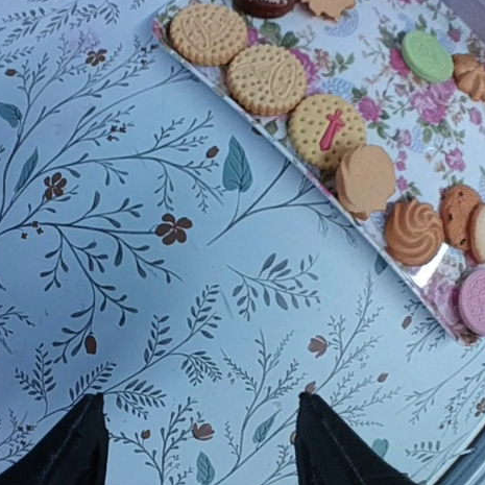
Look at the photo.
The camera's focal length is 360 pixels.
best vertical move in the frame to get away from the flowered tray at [445, 139]: down
The correct sideways move for the gripper to avoid the flowered tray at [445, 139] is to the left.
The vertical direction in the image that takes the gripper away from the dark sprinkled cookie at [461, 198] is down.
The gripper is, relative to the dark sprinkled cookie at [461, 198] in this image, on the left.
